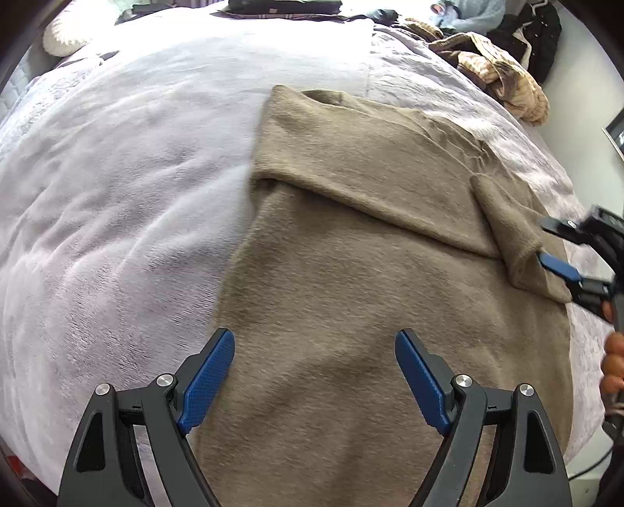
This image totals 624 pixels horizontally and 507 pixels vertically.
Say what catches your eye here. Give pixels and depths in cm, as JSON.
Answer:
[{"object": "brown sweater", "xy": [351, 242], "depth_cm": 15.9}, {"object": "bed", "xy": [117, 195], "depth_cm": 13.6}]

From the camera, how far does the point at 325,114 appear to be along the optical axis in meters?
0.206

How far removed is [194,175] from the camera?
6.32 inches

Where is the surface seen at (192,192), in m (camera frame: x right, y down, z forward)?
(-0.089, -0.054, 0.155)

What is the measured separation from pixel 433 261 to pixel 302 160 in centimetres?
12.5

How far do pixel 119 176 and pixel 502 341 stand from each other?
0.353 metres

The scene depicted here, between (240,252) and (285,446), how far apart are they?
0.369 feet

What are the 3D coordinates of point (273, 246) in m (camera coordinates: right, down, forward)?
(-0.024, -0.012, 0.143)

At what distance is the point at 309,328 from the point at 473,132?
37.2 cm

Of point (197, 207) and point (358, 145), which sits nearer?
point (197, 207)

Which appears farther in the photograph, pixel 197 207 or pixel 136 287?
pixel 197 207

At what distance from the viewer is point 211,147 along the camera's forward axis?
0.174 m

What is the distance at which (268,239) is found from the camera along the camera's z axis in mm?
140

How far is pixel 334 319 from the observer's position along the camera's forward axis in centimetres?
13.6

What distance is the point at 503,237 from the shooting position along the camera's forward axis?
0.181 metres

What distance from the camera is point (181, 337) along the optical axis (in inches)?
4.71

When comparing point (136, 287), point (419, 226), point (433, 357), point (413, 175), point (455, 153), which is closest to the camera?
point (433, 357)

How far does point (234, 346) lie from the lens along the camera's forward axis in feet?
0.371
